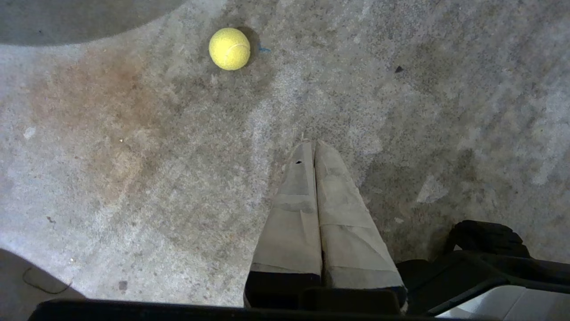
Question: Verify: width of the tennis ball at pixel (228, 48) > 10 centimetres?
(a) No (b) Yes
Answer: (a) No

